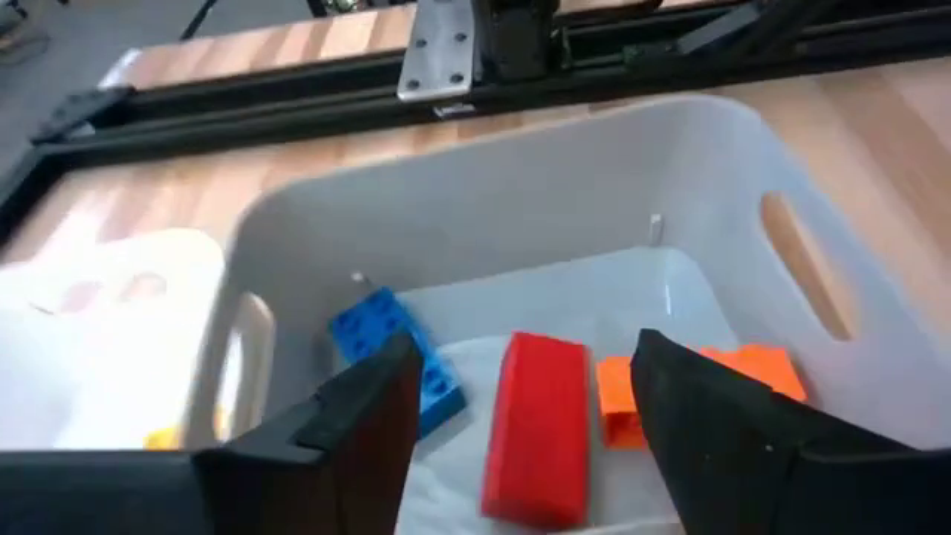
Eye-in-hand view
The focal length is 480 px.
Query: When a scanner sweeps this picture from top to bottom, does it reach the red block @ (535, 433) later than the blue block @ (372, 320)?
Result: yes
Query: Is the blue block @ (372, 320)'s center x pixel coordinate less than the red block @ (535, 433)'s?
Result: yes
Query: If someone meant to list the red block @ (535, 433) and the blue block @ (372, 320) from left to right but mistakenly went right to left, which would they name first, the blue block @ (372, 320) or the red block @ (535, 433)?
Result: the red block
